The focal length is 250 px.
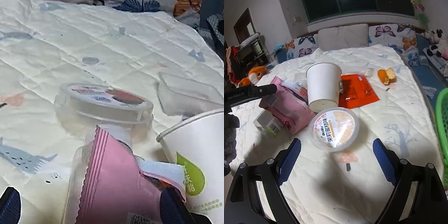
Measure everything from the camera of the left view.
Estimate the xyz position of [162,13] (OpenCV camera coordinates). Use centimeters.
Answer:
(12.6, -23.8, 57.1)

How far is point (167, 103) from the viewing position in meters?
0.309

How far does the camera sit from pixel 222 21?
4.020ft

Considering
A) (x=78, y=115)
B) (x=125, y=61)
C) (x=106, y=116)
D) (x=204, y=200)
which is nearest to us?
(x=204, y=200)

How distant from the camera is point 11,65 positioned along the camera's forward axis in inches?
11.10

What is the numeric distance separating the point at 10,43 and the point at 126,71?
0.537 ft

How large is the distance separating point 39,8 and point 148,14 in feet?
0.849

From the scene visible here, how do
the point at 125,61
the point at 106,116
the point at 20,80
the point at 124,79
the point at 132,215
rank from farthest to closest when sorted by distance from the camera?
the point at 125,61
the point at 124,79
the point at 20,80
the point at 106,116
the point at 132,215

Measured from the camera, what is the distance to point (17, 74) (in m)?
0.273

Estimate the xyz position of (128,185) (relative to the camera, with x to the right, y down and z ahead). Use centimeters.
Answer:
(0.9, 3.7, 12.2)

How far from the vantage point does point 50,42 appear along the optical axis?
1.129 feet

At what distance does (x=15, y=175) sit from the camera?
18.5cm

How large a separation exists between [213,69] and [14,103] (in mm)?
356

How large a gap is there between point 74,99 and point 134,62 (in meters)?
0.167

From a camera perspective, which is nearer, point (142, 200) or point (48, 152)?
point (142, 200)

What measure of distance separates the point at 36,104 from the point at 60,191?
9.9 centimetres

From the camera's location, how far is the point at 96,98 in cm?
21.3

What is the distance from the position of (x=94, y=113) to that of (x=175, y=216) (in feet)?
0.430

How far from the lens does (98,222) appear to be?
0.346ft

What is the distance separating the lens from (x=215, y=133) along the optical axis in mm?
176

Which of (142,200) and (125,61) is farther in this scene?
(125,61)

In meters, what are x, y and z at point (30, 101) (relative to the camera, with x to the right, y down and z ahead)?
(-0.082, -0.011, 0.247)

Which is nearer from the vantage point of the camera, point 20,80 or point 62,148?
point 62,148
